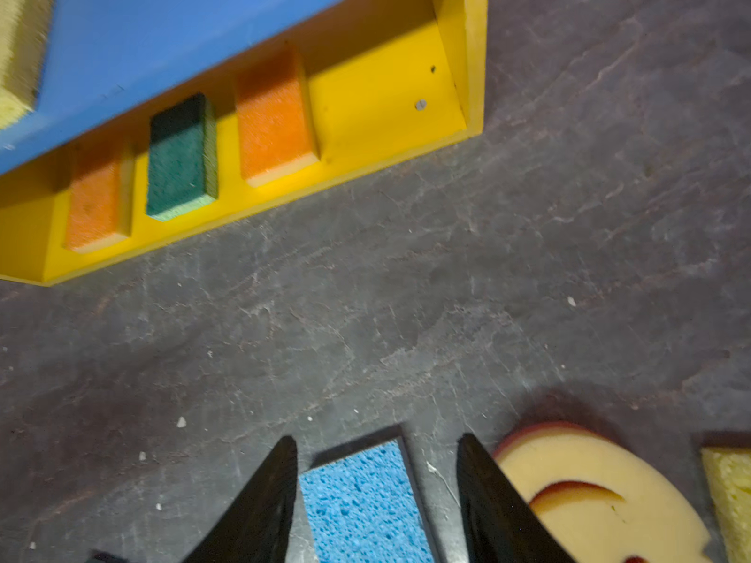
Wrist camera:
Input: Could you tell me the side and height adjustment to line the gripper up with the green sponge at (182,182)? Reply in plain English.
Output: Needs 17.7 cm left and 2.5 cm up to point at the green sponge at (182,182).
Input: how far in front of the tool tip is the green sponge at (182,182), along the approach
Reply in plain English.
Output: I'd say 24.6 cm.
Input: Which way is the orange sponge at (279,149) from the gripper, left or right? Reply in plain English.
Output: left
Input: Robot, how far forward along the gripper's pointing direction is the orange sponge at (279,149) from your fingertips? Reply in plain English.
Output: Something like 22.9 cm.
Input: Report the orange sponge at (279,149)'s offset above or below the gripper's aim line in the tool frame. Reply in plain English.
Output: Just 5.5 cm up.
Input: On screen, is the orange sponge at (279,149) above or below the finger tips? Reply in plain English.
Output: In the image, the orange sponge at (279,149) is above the finger tips.
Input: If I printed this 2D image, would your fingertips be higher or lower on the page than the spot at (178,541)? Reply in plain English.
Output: The fingertips are higher in the 2D image.
